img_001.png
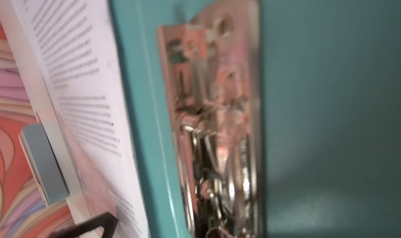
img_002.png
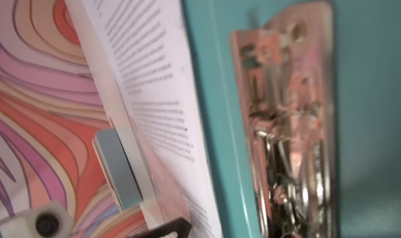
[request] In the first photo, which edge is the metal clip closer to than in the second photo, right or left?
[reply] left
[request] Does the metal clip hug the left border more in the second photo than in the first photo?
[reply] no
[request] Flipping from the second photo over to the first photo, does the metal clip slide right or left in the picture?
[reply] left
